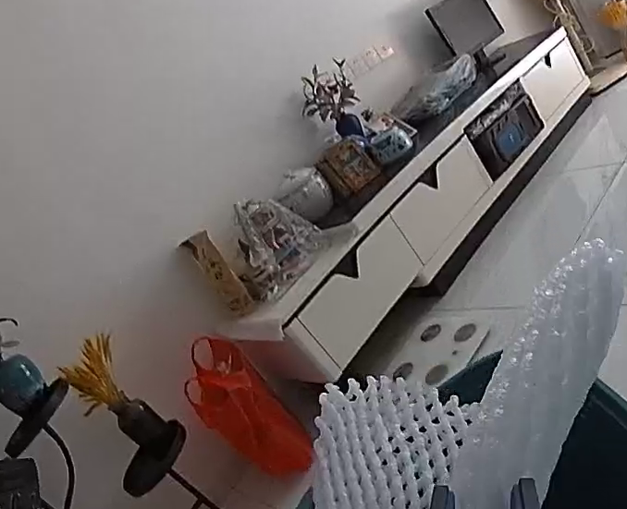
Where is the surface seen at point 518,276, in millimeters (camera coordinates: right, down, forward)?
(631, 62, 1680)

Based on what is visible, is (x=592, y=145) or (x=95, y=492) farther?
(x=592, y=145)

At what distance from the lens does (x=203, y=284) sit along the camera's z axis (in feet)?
6.001

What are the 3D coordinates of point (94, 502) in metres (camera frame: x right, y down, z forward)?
(-0.710, 0.693, 1.527)

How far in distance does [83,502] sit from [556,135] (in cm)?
235.3

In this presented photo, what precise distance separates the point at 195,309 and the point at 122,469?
1.803 feet

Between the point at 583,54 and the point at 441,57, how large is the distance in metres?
0.858

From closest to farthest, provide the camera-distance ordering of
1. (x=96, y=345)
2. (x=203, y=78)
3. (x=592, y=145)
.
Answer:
(x=96, y=345) → (x=203, y=78) → (x=592, y=145)

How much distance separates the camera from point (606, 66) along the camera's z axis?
108.14 inches

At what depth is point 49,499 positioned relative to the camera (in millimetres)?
1446

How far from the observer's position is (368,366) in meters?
1.771

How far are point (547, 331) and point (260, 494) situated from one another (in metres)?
1.655

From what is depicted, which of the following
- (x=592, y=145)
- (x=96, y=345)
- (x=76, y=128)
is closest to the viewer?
(x=96, y=345)

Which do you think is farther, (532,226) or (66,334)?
(532,226)

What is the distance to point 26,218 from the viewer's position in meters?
1.577

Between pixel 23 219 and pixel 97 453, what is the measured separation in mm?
722

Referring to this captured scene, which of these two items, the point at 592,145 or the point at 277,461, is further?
the point at 592,145

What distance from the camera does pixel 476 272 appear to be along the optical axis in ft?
6.115

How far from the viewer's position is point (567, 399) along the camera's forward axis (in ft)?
0.360

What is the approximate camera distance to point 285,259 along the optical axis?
69.32 inches

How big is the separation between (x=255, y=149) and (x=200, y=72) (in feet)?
1.137

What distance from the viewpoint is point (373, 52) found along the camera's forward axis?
2.310m

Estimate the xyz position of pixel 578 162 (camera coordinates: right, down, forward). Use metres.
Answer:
(1.037, -0.406, 2.100)
